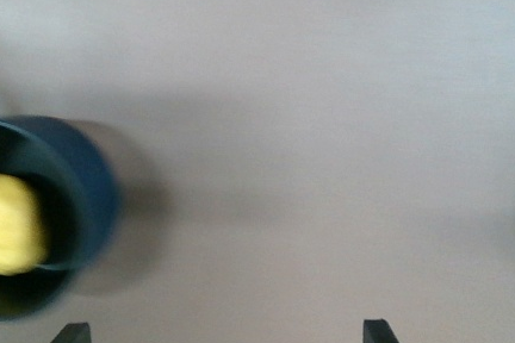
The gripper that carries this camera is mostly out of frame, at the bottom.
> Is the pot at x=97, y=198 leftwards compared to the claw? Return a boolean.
True
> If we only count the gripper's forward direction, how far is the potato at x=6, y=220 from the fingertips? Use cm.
About 23.9 cm along the axis.
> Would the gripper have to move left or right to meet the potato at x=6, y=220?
Left, no doubt.
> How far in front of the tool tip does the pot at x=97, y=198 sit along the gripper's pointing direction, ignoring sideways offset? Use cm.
22.6 cm from the fingertips.
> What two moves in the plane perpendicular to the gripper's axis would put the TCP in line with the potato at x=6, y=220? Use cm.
You'd move 20.7 cm left and 2.1 cm down.
